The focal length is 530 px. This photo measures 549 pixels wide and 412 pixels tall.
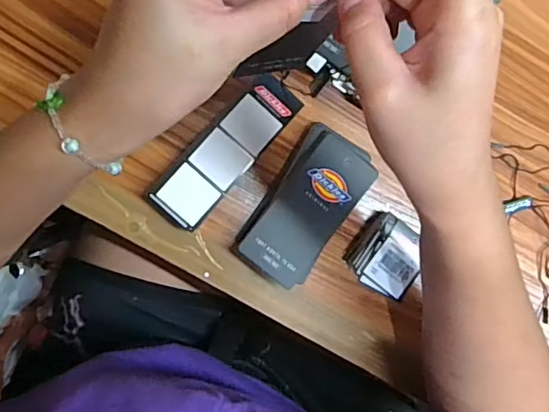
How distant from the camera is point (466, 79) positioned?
8.22 inches

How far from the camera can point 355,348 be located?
0.419 m

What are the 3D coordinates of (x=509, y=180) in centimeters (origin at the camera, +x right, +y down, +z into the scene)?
(18.9, -2.1, 43.6)

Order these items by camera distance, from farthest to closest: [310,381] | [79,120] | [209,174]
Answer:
[310,381] > [209,174] > [79,120]

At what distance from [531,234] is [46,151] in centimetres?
37.3

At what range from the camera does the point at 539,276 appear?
0.443 m

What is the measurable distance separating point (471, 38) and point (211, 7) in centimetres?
10.2

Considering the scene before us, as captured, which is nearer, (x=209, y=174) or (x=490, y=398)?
(x=490, y=398)

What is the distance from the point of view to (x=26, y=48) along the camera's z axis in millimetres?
375

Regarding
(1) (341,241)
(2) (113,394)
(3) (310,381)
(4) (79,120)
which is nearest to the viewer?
(4) (79,120)

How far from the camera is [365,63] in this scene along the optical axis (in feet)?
0.716

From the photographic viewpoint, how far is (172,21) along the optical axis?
0.205m

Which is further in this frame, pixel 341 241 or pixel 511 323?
pixel 341 241

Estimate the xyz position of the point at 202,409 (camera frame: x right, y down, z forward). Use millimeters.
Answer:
(-43, 121, 320)

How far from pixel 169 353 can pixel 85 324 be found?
4.05 inches

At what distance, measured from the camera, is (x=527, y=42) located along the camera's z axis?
43.8cm

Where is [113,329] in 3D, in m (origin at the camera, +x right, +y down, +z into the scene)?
(-0.146, 0.112, 0.484)

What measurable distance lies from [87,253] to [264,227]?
7.36 inches

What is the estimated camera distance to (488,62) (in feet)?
0.688

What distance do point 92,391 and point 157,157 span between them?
16.9 centimetres

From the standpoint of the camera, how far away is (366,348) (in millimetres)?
420

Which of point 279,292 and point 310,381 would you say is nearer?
point 279,292
